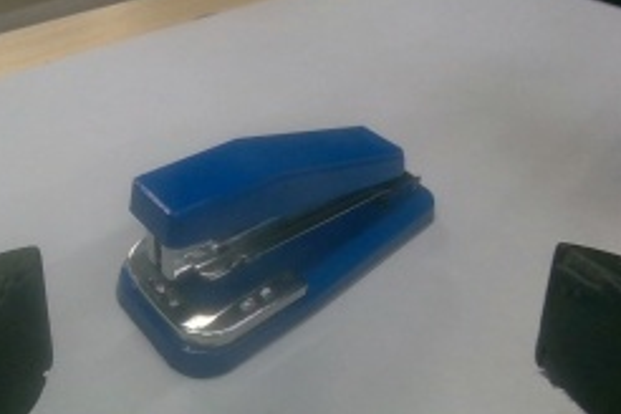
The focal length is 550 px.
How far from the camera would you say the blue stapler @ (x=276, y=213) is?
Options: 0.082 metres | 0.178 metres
0.178 metres
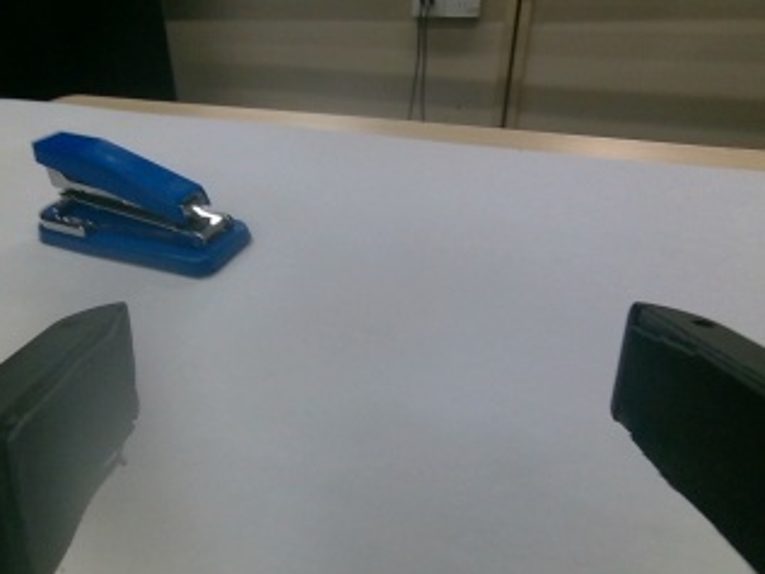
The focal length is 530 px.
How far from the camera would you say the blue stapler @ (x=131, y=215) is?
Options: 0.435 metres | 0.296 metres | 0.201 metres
0.296 metres
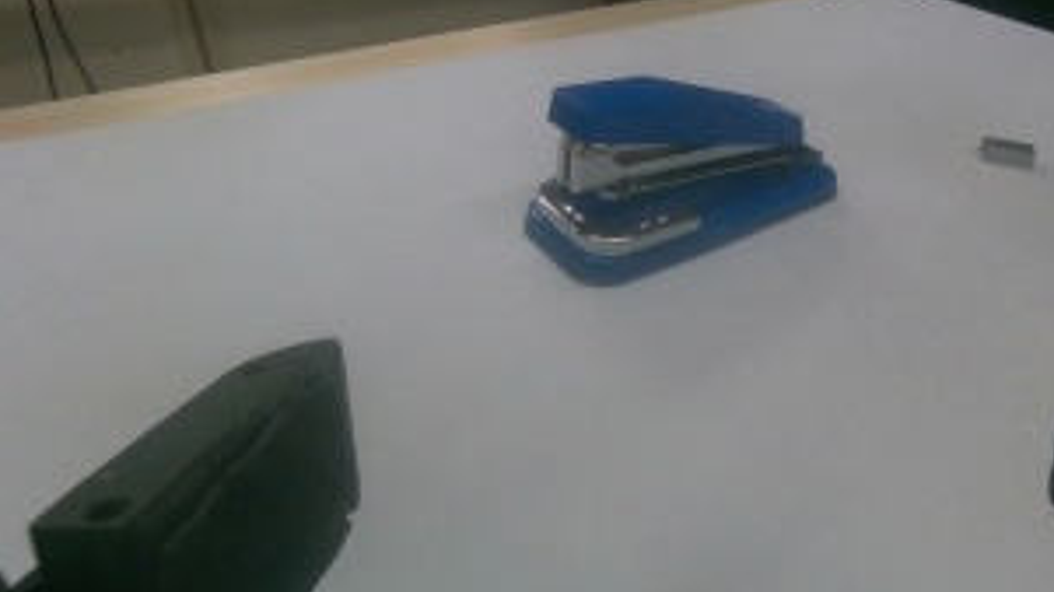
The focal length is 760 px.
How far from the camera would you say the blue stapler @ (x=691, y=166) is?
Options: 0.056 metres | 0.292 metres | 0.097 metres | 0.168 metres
0.292 metres
